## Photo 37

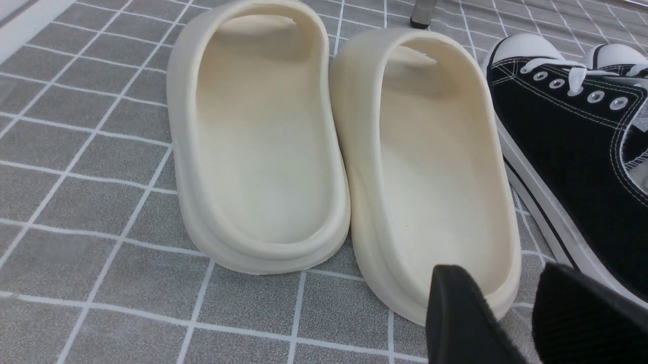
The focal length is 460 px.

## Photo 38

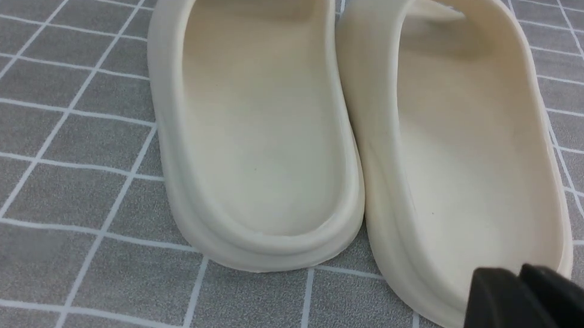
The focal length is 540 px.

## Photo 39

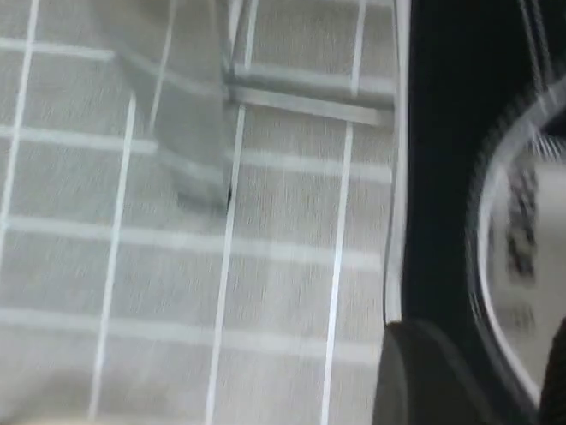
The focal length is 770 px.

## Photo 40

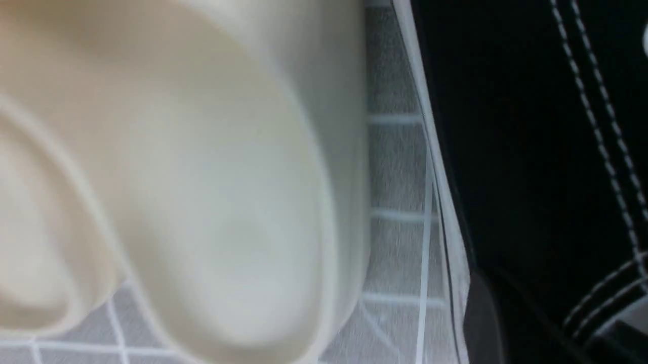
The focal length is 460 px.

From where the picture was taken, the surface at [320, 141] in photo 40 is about fourteen centimetres away.
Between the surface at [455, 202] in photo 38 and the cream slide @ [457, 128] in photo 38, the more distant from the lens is the cream slide @ [457, 128] in photo 38.
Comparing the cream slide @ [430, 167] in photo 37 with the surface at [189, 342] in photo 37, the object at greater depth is the cream slide @ [430, 167] in photo 37.
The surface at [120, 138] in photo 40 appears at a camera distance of sixteen centimetres.
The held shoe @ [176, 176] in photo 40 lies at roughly eighteen centimetres from the camera.
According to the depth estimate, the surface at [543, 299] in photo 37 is eleven centimetres from the camera.
